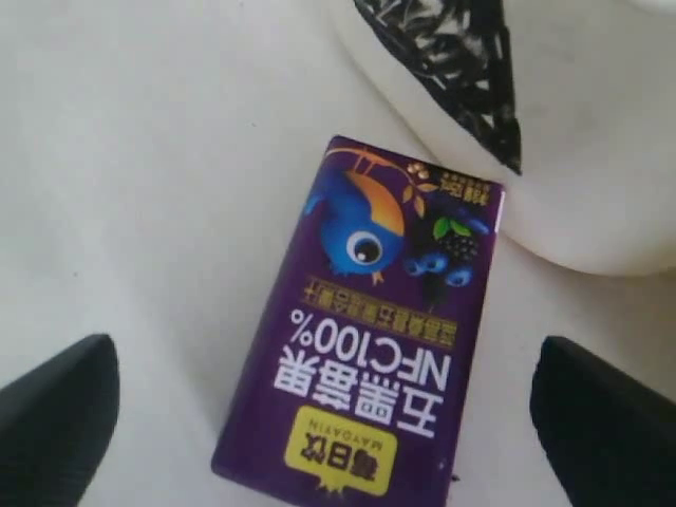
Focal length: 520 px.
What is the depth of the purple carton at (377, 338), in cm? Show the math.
True span ≈ 4.8 cm
Opposite edges: (267, 305), (470, 366)
Span in the image = √((470 - 267)² + (366 - 305)²) = 212 px
Depth = focal length · true span / span in the image = 520 · 4.8 / 212 = 11.8 cm
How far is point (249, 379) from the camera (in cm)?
11.6
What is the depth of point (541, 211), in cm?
14.0
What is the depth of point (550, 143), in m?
0.120
